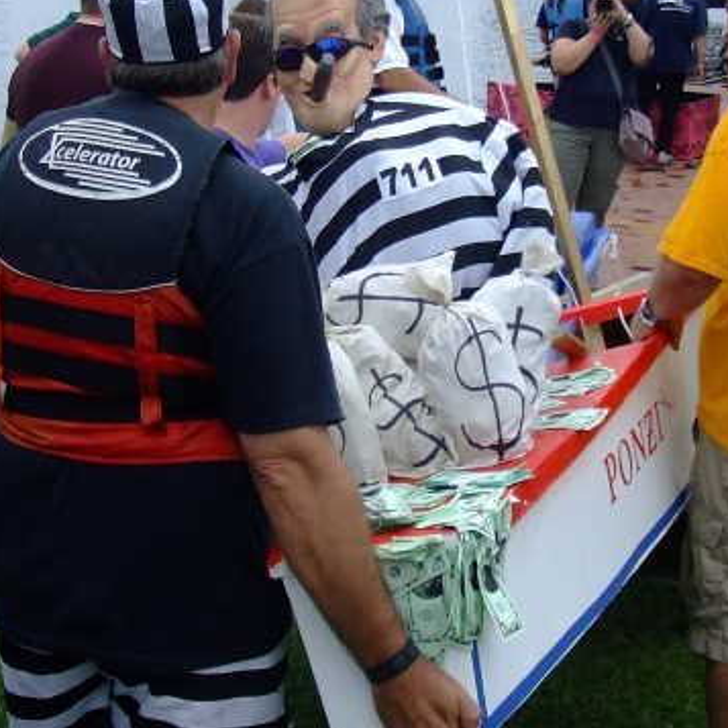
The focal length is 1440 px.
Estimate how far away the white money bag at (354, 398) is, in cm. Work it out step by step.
Edges: (330, 327), (373, 486)
Physical size ≈ 27.9 cm
Apparent size = √((373 − 330)² + (486 − 327)²) = 165 px
Distance from the camera = focal length × physical size ÷ apparent size = 1440 × 27.9 ÷ 165 = 243.5 cm
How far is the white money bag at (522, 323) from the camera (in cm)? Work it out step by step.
Edges: (474, 292), (543, 389)
Physical size ≈ 22.2 cm
Apparent size = √((543 − 474)² + (389 − 292)²) = 119 px
Distance from the camera = focal length × physical size ÷ apparent size = 1440 × 22.2 ÷ 119 = 268.6 cm
